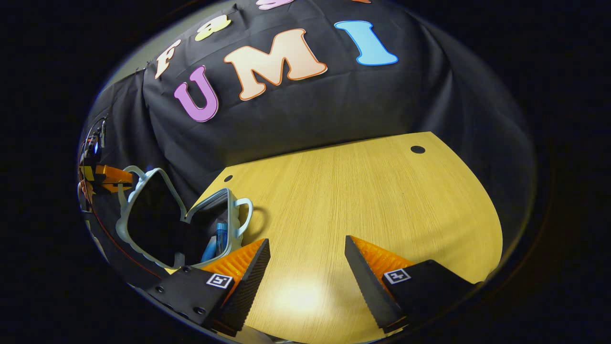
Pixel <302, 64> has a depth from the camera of 42.7 centimetres.
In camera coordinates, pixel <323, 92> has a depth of 49.7 centimetres.
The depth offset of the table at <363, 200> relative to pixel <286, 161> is -30.5 centimetres.
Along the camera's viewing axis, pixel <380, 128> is 56.5 centimetres out.
